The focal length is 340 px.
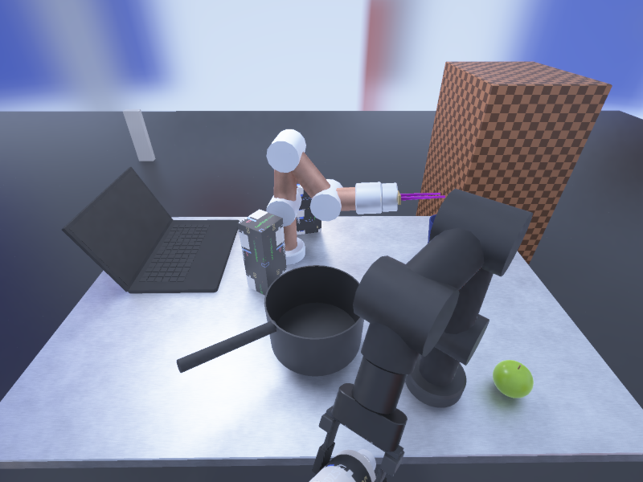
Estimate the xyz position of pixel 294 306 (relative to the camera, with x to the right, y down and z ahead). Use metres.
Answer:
(-0.063, 0.153, 0.791)

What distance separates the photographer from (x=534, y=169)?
1.448 m

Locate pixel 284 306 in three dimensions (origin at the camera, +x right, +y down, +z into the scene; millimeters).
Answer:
(-83, 149, 767)

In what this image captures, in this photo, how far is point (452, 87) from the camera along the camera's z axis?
1628 mm

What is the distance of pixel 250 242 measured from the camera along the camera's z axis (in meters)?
0.750

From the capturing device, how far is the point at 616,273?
2006mm

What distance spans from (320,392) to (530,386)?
0.368 metres

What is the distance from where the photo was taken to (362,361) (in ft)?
1.281

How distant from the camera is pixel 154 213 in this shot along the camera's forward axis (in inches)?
39.84

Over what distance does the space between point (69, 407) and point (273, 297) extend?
16.00 inches

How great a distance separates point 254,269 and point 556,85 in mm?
1298

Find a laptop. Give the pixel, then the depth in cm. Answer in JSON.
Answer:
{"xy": [151, 241], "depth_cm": 95.9}

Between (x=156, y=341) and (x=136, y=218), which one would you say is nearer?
(x=156, y=341)

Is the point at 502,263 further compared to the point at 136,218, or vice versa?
the point at 136,218

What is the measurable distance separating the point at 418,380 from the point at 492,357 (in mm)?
190

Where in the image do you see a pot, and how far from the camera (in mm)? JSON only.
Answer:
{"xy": [304, 314], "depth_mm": 775}

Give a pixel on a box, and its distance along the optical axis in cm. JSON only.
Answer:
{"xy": [263, 249], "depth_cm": 73.6}

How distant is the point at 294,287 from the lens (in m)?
0.760

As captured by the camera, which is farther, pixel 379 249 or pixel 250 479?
pixel 250 479

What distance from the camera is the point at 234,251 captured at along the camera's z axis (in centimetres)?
97.5
